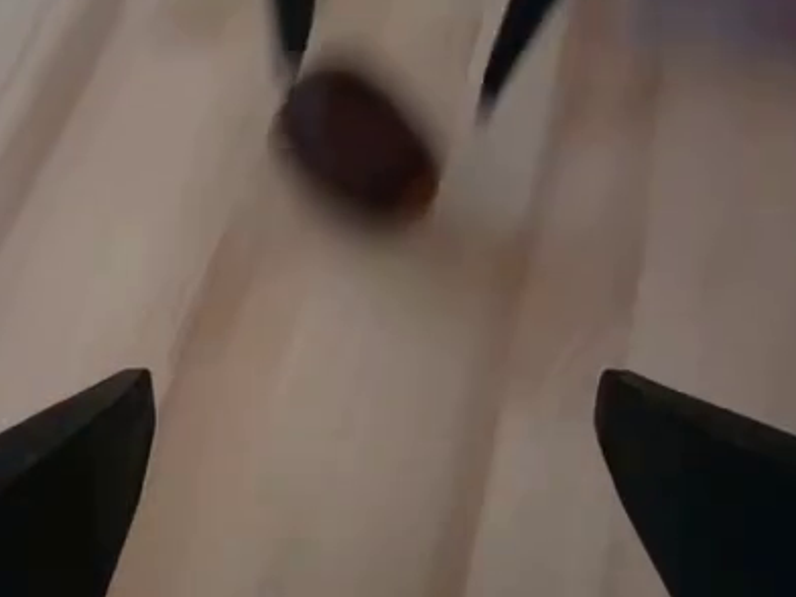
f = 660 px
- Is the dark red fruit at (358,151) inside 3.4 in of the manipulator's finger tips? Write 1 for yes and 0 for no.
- 0
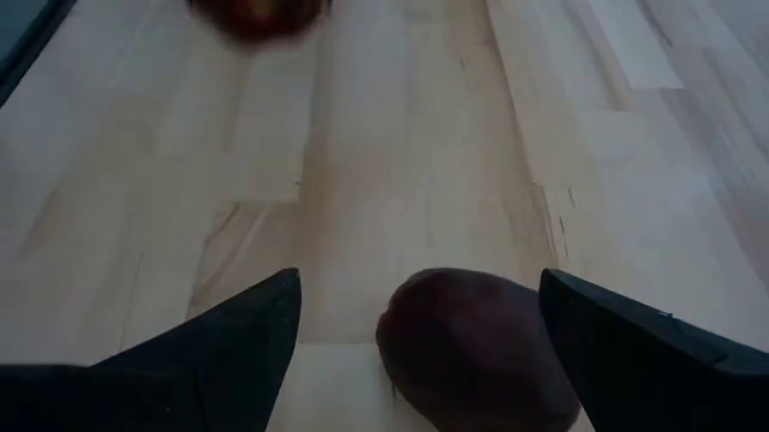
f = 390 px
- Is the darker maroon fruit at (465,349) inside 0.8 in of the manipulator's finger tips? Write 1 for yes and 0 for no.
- 0
